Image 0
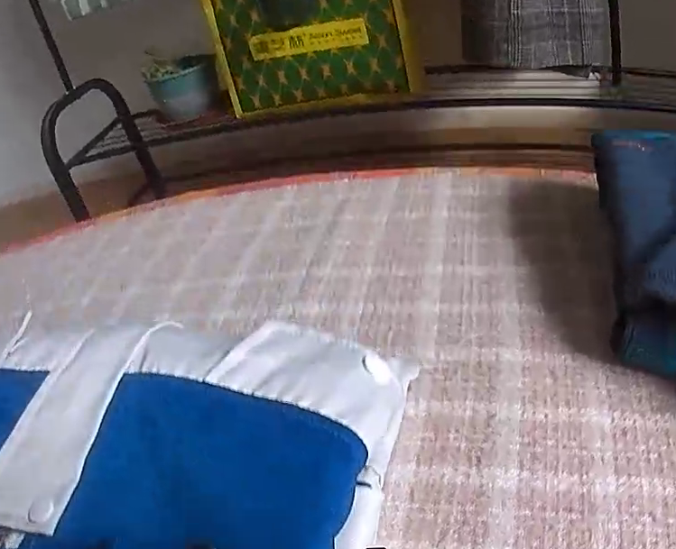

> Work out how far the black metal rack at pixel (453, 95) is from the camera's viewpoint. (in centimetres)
93.1 cm
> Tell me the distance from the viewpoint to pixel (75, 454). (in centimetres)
22.3 cm
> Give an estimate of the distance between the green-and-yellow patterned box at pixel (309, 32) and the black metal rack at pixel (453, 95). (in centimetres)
26.3 cm
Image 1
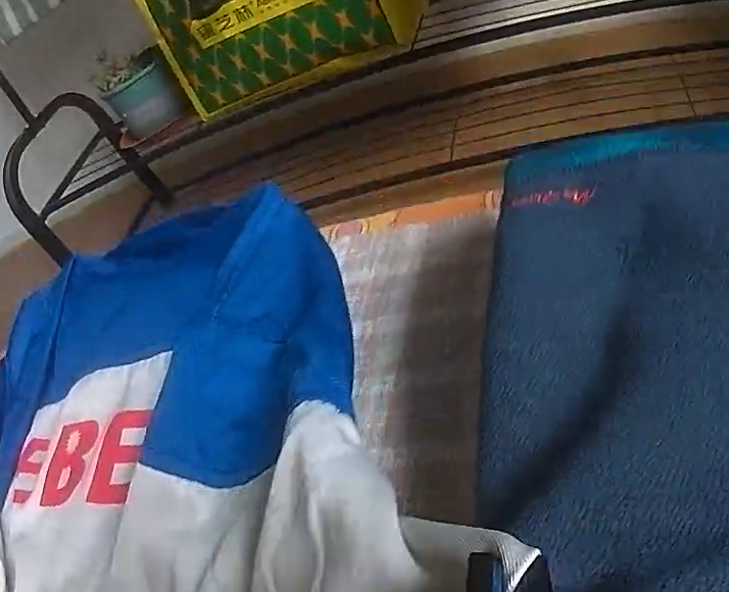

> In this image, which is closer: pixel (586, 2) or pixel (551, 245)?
Pixel (551, 245)
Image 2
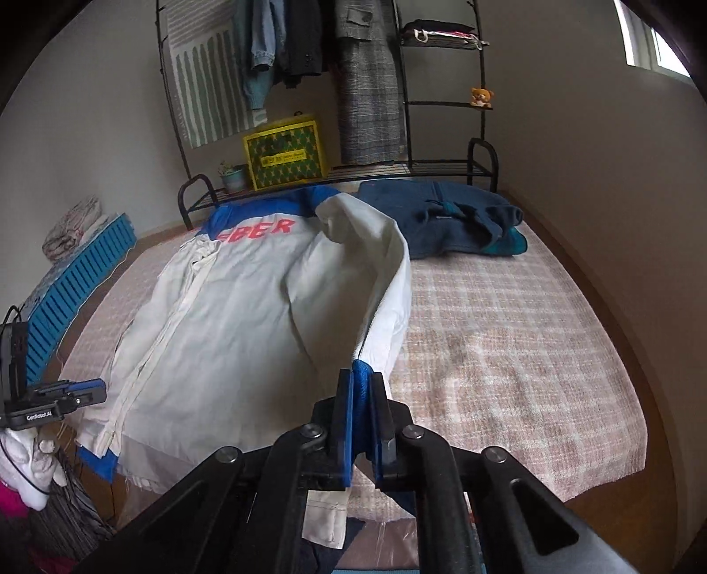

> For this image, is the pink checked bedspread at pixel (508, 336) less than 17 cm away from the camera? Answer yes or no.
No
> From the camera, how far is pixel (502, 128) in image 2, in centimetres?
125.2 cm
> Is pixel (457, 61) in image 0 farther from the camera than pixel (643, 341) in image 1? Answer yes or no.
Yes
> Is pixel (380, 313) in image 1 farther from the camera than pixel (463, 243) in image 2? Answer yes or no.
No
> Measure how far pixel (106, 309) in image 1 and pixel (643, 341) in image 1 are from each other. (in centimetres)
34.7 cm
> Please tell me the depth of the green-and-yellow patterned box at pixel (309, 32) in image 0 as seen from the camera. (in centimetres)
86.7 cm
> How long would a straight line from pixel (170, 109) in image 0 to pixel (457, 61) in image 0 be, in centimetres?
57.7 cm
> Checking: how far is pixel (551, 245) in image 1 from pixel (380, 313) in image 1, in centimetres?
13.3 cm
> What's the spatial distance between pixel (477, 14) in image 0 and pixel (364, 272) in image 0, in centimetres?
53.0 cm
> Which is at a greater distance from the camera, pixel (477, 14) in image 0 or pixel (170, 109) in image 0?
Pixel (170, 109) in image 0
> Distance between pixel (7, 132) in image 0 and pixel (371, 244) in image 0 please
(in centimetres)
172.4 cm
